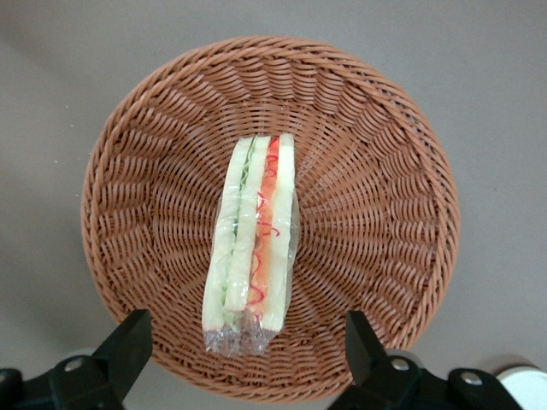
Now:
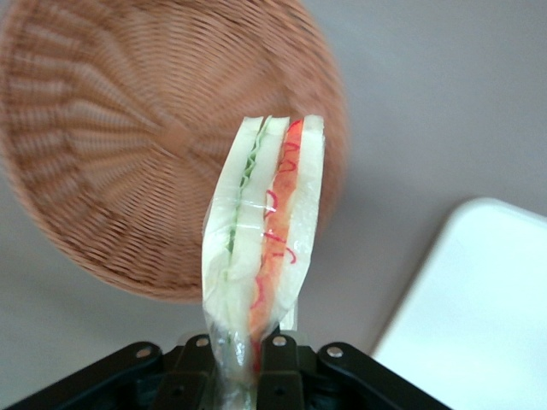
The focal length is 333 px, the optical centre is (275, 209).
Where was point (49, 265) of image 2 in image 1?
[71, 302]
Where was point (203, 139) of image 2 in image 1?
hidden
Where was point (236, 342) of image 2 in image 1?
moved
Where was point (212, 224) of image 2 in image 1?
moved
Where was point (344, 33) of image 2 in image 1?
[456, 181]
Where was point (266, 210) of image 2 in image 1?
moved
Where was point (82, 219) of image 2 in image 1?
[138, 276]
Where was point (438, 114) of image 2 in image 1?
[516, 276]
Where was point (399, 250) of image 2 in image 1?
hidden
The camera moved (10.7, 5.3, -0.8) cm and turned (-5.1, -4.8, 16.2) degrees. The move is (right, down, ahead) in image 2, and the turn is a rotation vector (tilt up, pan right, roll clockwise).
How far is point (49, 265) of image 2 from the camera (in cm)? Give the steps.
Match in image 1: (71, 302)
Lens distortion: small
With the camera's turn undone = (71, 302) rotated by (5.1, 4.8, -16.2) degrees = (139, 313)
Disparity in x = 139 - 49 = 90 px
Pixels from centre = 139 - 275 = -136 px
Depth = (focal length * move right - pixels from centre * move ahead) / disparity = (333 * 10.7 - (-136) * (-0.8)) / 90 = (3563.1 - 108.8) / 90 = 3454.3 / 90 = 38.4 cm
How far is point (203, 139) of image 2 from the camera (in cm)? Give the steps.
Match in image 1: hidden, so can't triangulate
Depth by eye: about 30.6 cm
